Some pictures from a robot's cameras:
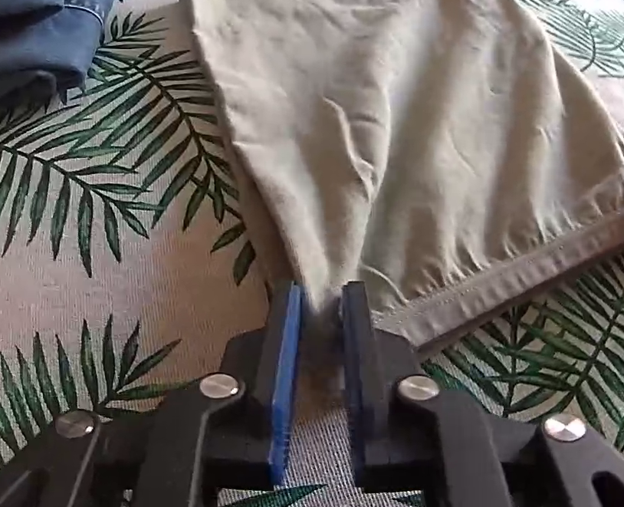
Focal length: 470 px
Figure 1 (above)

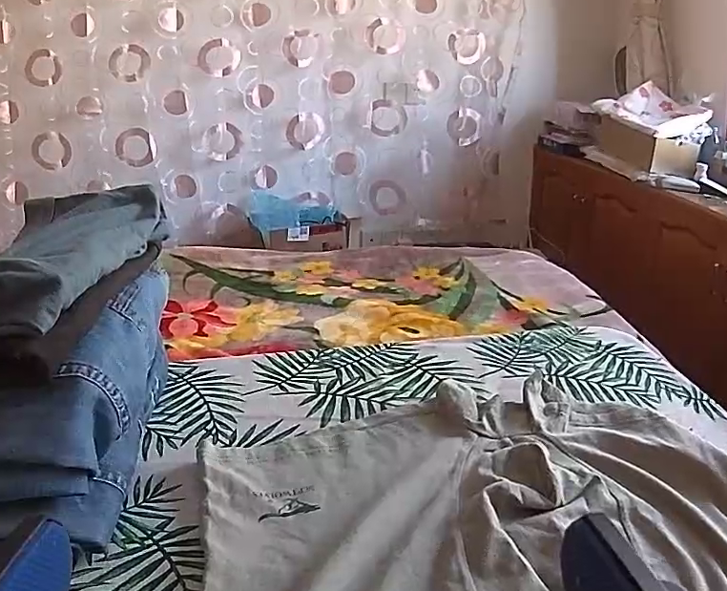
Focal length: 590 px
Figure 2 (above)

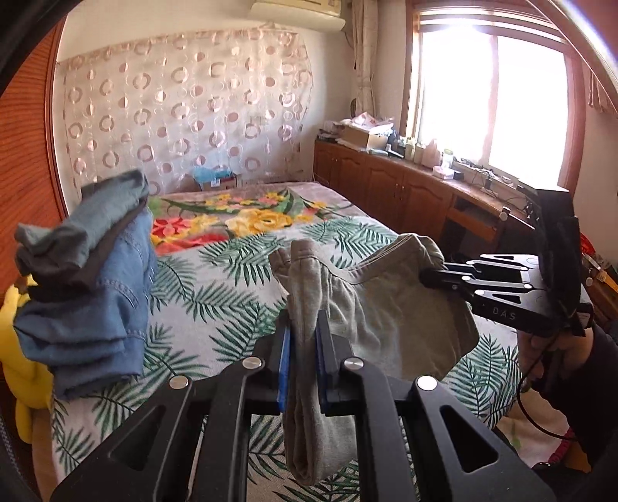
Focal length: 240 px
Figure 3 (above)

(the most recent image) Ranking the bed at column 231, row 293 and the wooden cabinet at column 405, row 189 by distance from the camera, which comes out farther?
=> The wooden cabinet.
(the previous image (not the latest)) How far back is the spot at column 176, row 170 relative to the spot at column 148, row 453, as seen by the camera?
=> About 175.2 centimetres.
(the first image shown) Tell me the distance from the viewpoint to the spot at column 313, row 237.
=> About 14.8 centimetres.
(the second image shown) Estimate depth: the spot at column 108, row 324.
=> About 36.0 centimetres.
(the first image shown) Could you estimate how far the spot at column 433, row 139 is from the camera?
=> About 18.0 centimetres.
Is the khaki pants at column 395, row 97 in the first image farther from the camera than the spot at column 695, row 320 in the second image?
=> No.
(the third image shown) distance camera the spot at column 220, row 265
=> About 38.3 centimetres.
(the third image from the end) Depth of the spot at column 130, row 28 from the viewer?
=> About 24.6 centimetres.
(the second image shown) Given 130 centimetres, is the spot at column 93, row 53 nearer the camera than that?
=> No.
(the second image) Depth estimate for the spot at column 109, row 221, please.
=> About 40.4 centimetres.
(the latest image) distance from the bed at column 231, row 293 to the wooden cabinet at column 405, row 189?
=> About 151.6 centimetres.
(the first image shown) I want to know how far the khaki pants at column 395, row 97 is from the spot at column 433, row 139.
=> About 3.0 centimetres.
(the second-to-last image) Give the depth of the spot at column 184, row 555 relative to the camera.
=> About 31.7 centimetres.
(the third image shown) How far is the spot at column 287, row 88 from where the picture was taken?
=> About 179.0 centimetres.
